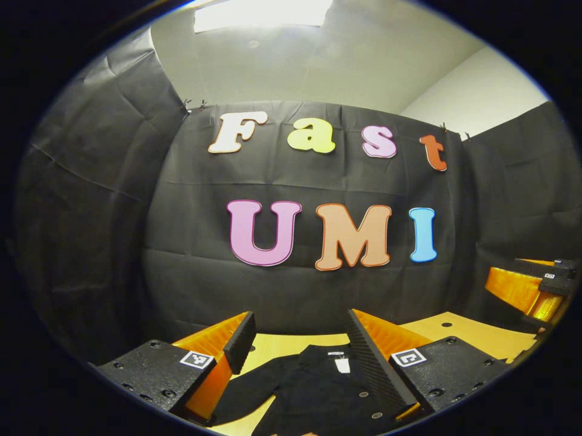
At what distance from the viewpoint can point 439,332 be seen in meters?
0.457

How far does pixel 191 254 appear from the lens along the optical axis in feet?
2.413

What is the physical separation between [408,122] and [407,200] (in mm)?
619

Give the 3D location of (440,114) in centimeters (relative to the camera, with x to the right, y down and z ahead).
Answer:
(157.6, -128.9, 127.8)

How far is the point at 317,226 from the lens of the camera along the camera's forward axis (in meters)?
0.762

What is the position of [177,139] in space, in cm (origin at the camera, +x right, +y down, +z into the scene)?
(-65.6, -51.1, 87.9)

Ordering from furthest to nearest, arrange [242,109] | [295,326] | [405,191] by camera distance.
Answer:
[242,109], [405,191], [295,326]

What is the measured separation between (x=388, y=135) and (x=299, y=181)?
59.6 cm

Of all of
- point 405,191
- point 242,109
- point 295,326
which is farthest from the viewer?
point 242,109

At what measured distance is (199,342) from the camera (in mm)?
83

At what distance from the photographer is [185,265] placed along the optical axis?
72.0 centimetres

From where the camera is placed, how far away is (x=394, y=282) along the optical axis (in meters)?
0.704

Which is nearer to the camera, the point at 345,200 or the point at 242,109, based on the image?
the point at 345,200

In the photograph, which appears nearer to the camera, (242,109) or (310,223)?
(310,223)

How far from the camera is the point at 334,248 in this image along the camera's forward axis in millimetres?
736

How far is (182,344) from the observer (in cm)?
7.3

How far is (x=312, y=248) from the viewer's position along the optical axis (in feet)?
2.435

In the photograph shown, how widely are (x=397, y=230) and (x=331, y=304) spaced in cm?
46.3

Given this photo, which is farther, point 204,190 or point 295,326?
point 204,190

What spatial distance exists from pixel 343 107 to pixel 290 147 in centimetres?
46.7

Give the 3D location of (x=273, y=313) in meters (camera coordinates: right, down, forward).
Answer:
(-0.077, 0.438, 0.688)

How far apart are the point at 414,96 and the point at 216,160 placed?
8.344 ft

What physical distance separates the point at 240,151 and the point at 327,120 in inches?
19.28
